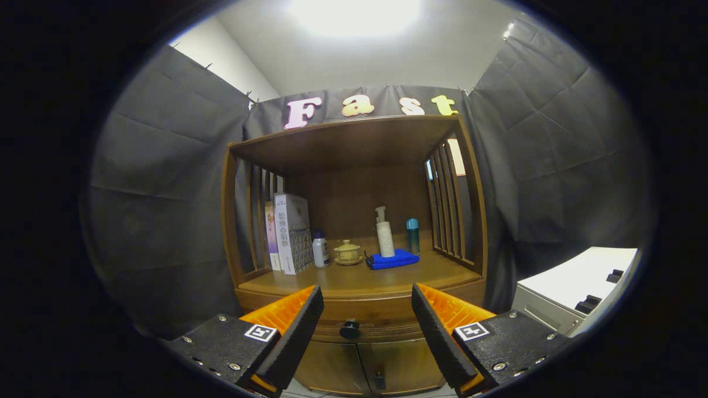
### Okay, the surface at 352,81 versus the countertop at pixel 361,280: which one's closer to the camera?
The countertop at pixel 361,280

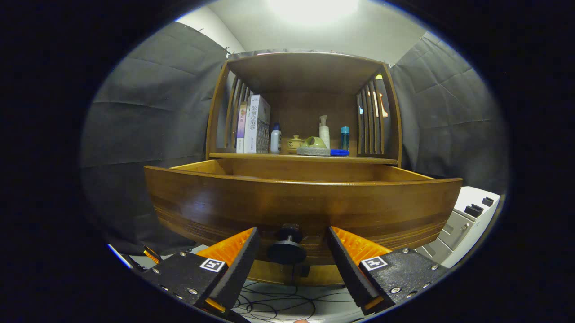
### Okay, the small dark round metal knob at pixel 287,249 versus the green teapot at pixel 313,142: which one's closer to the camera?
The small dark round metal knob

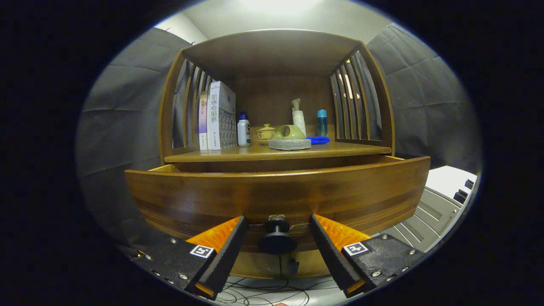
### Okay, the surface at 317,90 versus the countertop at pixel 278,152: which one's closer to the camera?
The countertop at pixel 278,152

